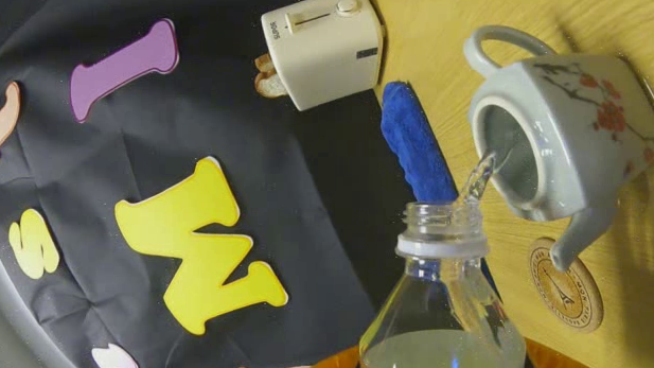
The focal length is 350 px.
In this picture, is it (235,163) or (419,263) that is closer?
(419,263)

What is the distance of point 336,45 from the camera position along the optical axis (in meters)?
0.366

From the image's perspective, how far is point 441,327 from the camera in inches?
3.46

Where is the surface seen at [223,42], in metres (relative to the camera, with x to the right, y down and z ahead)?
(-0.221, -0.300, 0.576)

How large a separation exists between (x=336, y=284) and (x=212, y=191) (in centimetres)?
28.2

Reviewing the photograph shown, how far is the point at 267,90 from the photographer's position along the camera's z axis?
0.501 m

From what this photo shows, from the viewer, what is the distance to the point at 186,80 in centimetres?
57.8

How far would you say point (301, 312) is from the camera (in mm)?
559

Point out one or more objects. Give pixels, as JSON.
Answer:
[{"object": "shiny glazed ceramic teapot", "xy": [569, 130]}]

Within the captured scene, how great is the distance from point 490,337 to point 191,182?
58.0cm

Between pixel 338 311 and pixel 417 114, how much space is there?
1.298ft

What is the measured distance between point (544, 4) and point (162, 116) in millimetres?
630

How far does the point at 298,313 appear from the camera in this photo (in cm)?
56.0

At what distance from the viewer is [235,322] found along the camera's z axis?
1.887ft

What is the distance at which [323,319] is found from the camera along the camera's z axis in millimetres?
555

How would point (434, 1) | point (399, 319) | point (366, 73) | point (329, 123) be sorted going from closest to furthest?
point (399, 319) → point (434, 1) → point (366, 73) → point (329, 123)

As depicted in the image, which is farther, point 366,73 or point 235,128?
point 235,128

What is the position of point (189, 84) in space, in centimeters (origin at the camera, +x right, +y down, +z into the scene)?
(-27.6, -20.9, 57.7)
